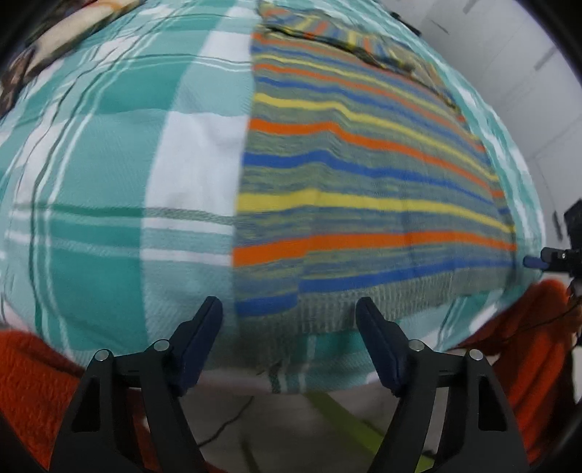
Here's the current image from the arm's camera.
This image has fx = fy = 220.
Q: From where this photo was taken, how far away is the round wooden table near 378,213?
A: Not in view.
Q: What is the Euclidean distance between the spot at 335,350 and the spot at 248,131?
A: Roughly 155 mm.
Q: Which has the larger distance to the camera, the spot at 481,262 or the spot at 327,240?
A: The spot at 481,262.
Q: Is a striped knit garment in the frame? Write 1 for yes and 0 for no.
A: 1
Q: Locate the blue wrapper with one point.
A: Not in frame.
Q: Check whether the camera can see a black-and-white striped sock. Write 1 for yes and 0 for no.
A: 0
